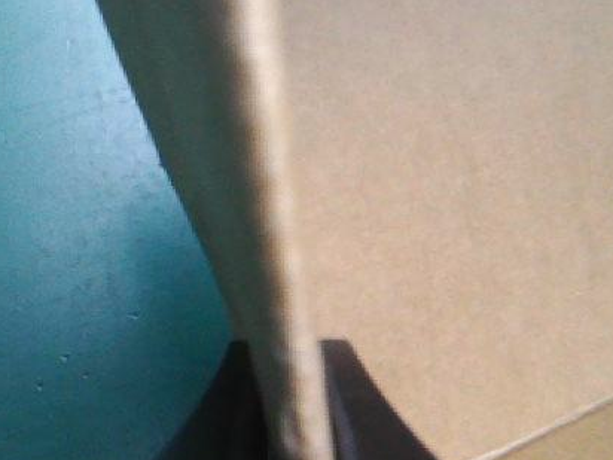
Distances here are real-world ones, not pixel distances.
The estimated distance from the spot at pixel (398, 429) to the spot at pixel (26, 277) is 23.0cm.
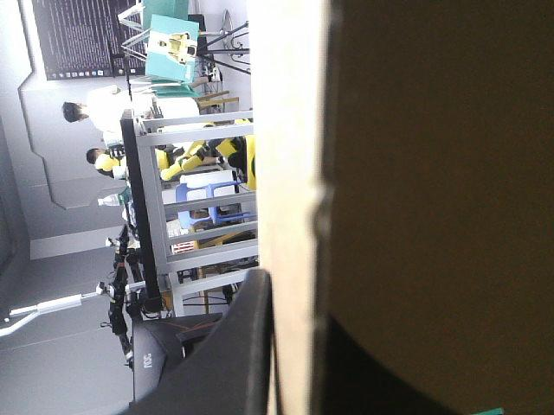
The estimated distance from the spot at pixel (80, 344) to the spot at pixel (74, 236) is 162.1cm.
